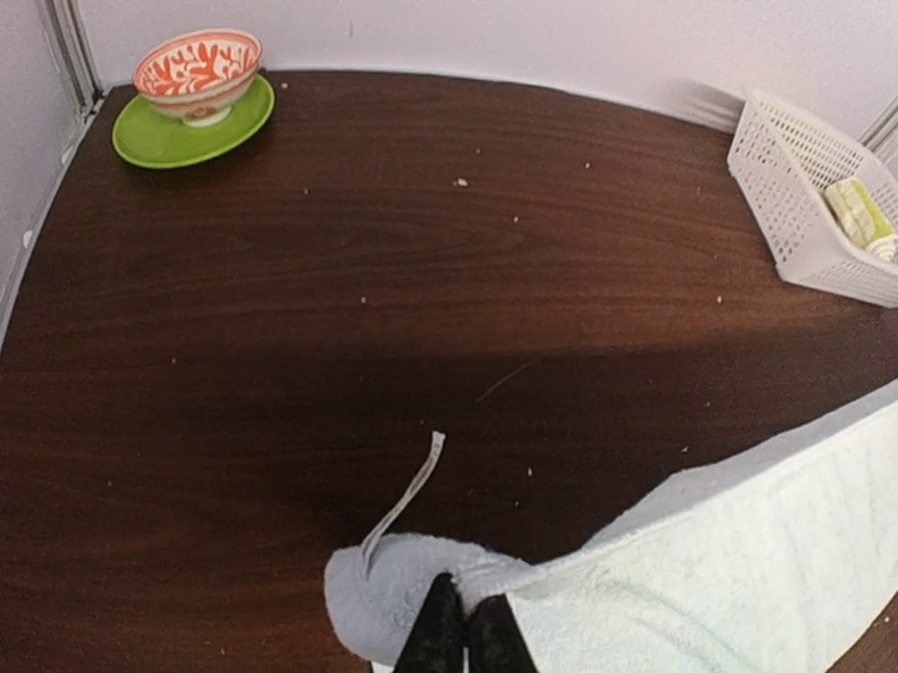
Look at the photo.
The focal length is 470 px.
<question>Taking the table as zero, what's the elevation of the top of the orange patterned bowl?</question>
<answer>61mm</answer>
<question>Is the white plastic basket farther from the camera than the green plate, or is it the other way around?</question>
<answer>The white plastic basket</answer>
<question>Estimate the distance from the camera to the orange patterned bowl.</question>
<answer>346mm</answer>
